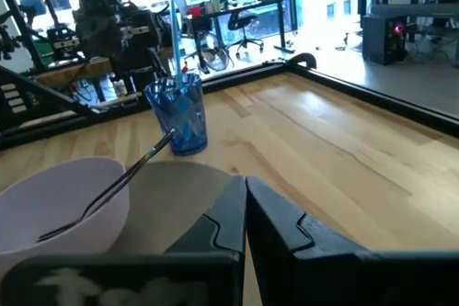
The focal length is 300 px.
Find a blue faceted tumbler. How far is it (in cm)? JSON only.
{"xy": [175, 101], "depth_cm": 43.4}
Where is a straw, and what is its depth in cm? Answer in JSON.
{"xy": [177, 75], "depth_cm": 46.5}
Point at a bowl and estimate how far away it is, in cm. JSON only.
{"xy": [44, 202], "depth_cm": 34.8}
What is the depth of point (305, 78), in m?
0.701
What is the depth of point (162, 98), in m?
0.432
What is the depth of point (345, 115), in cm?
49.7
